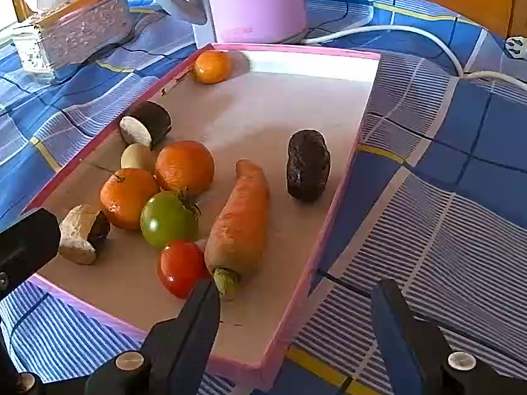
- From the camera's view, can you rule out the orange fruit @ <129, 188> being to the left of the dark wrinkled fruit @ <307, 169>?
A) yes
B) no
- B)
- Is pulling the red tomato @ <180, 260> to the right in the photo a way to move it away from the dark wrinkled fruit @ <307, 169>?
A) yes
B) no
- B)
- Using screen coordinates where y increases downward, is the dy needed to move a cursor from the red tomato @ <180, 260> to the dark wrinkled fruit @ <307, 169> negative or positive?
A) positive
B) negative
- B)
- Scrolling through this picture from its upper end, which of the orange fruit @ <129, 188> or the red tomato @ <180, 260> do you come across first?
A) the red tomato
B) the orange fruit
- B)
